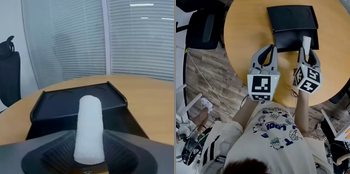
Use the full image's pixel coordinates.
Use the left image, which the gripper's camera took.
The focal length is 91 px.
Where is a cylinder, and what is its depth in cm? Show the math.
Location: (89, 129)
Edge pixels: (76, 129), (103, 129)
Size in pixels = 103 - 76 = 27 px
True size: about 3.3 cm
Depth = focal length * true size / size in pixels = 91 * 3.3 / 27 = 11.1 cm
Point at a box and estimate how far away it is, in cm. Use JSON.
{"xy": [75, 104], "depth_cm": 22.6}
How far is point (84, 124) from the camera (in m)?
0.109
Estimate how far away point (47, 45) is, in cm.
86.0
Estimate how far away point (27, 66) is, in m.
1.091
